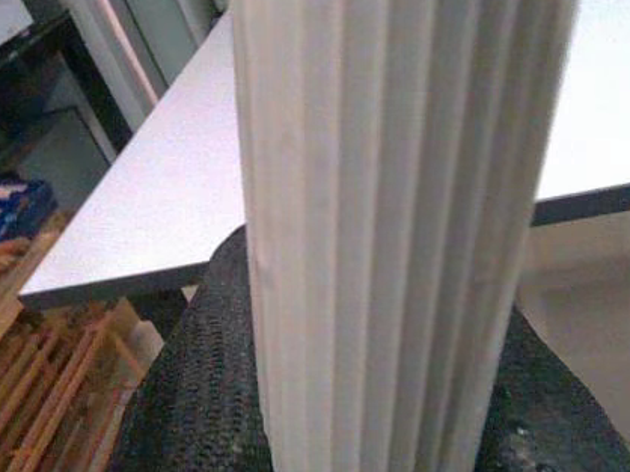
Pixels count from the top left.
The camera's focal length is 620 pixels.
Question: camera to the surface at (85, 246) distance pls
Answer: 468 mm

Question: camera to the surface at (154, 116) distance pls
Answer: 652 mm

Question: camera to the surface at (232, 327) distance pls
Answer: 66 mm

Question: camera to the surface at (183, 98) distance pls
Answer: 667 mm

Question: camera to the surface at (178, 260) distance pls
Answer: 404 mm

